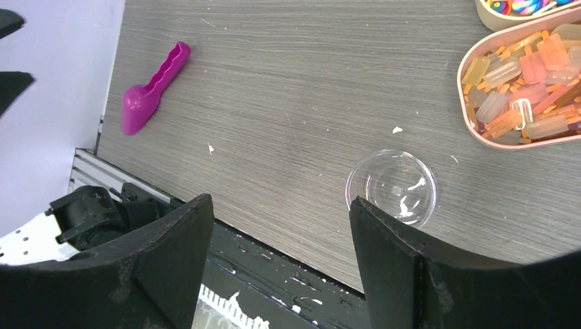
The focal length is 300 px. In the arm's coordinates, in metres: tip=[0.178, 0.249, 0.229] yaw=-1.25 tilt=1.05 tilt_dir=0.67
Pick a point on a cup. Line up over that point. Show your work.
Cup: pixel (391, 187)
Going straight down, the gripper lands at: (382, 196)
Error right in the picture ≈ 0.011 m
Error up in the picture ≈ 0.011 m
Picture right, in the arm's axes = (cos(yaw), sin(yaw)) = (cos(-1.25), sin(-1.25)) = (0.315, -0.949)
Picture up, in the arm's axes = (-sin(yaw), cos(yaw)) = (0.949, 0.315)
Move = error right * picture right + error up * picture up = 0.011 * (0.315, -0.949) + 0.011 * (0.949, 0.315) = (0.014, -0.007) m
Goal = tip + move = (0.178, 0.249) + (0.014, -0.007) = (0.192, 0.242) m
Distance to move = sqrt(0.014^2 + (-0.007)^2) = 0.016 m
Lined up to begin with (within 0.02 m)? 0.016 < 0.02, so yes
